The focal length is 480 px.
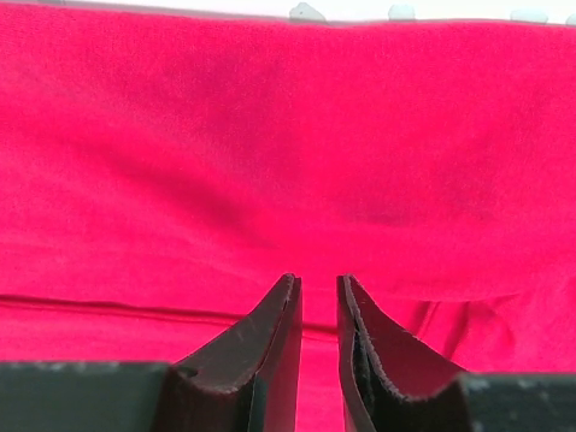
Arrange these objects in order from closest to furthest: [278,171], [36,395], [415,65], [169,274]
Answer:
[36,395] → [415,65] → [278,171] → [169,274]

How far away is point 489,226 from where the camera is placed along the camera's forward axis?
0.576 ft

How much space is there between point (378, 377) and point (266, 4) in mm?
113

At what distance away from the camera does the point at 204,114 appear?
155 mm

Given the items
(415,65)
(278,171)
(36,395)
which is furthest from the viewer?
(278,171)

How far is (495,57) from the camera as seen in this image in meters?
0.143

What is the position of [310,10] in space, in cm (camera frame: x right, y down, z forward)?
(0.7, -6.1, 14.0)

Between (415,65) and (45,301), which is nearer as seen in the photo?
(415,65)

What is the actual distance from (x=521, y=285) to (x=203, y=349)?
0.151 metres

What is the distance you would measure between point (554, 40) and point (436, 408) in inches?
5.62

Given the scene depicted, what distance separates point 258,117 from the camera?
0.512 feet

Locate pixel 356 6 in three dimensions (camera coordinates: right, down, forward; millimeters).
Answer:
(20, -61, 138)

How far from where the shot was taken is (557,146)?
6.18 inches

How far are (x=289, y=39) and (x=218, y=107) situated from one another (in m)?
0.031

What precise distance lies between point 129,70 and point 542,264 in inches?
6.58

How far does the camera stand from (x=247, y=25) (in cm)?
14.1

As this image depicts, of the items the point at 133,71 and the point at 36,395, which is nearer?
the point at 36,395

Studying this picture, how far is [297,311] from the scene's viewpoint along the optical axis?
11.4 centimetres

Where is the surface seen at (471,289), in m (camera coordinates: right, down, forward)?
(0.076, 0.031, 0.192)

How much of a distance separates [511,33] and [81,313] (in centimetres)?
19.4

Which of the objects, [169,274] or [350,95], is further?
[169,274]

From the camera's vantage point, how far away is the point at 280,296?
4.68 inches

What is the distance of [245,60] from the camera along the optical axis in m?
0.146
